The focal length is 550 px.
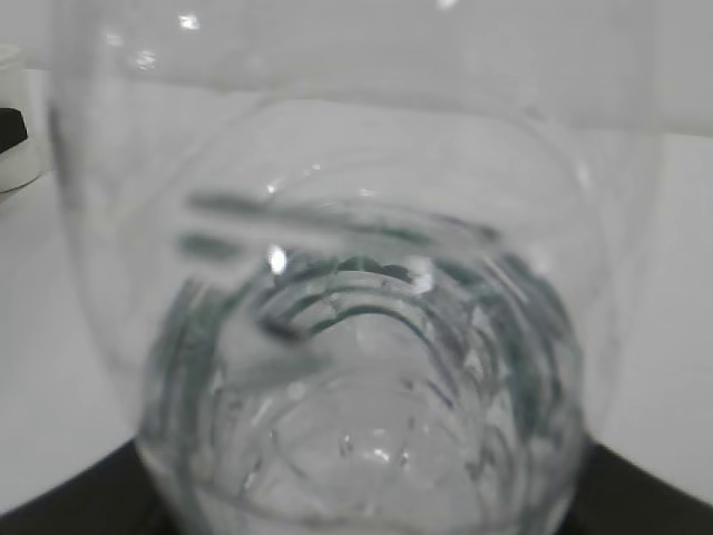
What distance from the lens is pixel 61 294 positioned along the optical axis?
0.920ft

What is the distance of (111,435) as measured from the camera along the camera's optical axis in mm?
223

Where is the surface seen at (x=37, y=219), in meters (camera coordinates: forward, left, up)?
(0.327, 0.191, 0.017)

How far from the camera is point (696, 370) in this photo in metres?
0.24

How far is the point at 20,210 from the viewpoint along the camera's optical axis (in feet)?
1.09

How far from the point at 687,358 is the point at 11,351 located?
307 millimetres

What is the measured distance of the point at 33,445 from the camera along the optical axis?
22.0 cm

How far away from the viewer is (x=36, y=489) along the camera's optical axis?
206 mm

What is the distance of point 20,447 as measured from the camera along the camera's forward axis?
0.22m

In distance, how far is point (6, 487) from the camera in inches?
8.15

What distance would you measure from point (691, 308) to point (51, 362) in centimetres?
30.1

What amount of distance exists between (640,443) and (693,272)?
0.11 m

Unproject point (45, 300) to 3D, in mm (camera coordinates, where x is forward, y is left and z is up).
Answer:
(278, 158, -27)
